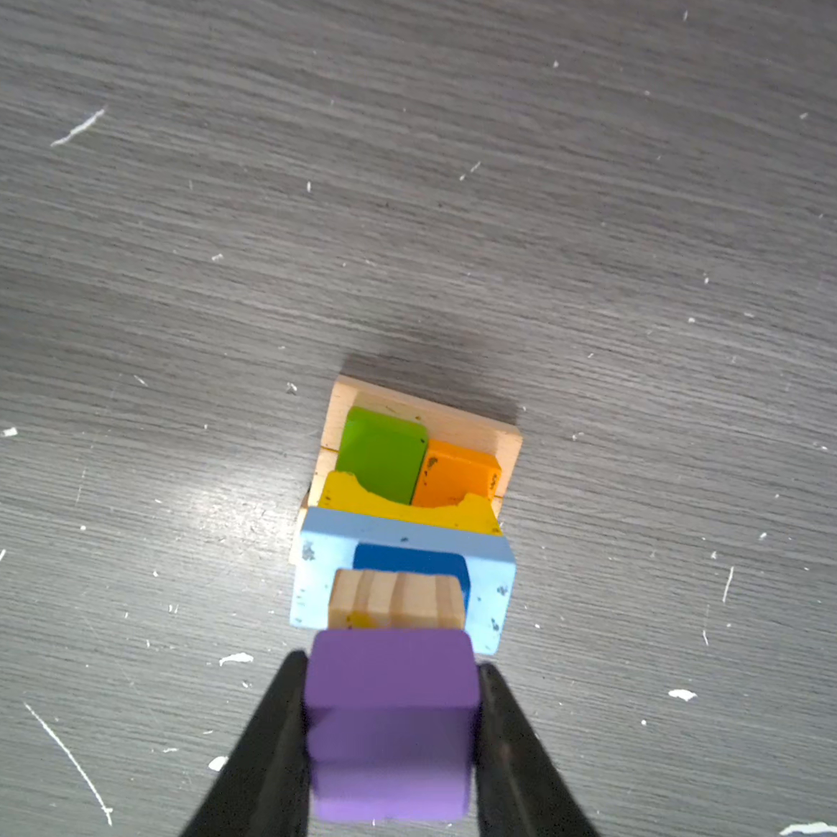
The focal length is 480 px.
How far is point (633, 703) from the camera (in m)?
0.231
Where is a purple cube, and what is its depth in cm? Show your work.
Location: (391, 720)
Edges: (307, 725), (475, 725)
Size in pixels = 475 - 307 = 168 px
Actual size ~ 2.7 cm
Distance = focal length * actual size / size in pixels = 480 * 2.7 / 168 = 7.7 cm
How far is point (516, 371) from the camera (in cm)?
19.3
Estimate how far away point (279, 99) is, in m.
0.169
